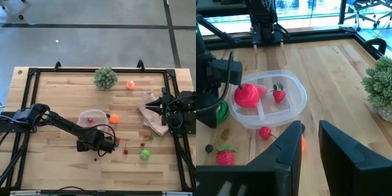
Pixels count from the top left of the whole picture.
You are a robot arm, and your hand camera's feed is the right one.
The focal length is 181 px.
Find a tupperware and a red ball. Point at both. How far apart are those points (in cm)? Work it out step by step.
Tupperware: pixel (269, 99), depth: about 46.5 cm
Red ball: pixel (246, 96), depth: about 41.2 cm
Gap across the image: about 4.7 cm
Depth gap = 46.5 - 41.2 = 5.3 cm
Straight-line distance = sqrt(gap across the image^2 + depth gap^2) = sqrt(4.7^2 + 5.3^2) = 7.1 cm
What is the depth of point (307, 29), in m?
0.83
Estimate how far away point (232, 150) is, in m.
0.36
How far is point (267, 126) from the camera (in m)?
0.38
